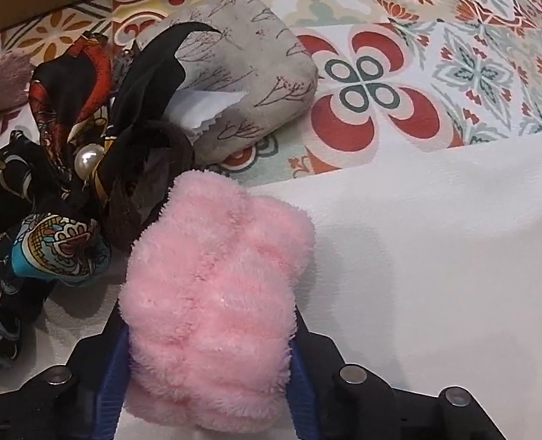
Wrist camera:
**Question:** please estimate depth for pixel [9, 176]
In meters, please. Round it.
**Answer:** 0.13 m

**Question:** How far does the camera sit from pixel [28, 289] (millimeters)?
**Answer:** 109 mm

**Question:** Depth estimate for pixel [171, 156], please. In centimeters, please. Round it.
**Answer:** 13 cm

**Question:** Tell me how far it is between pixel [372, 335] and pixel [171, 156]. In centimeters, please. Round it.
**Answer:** 11 cm

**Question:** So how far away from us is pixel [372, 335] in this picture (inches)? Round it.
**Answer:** 6 in

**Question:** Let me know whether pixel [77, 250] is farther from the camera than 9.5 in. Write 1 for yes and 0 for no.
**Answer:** 0

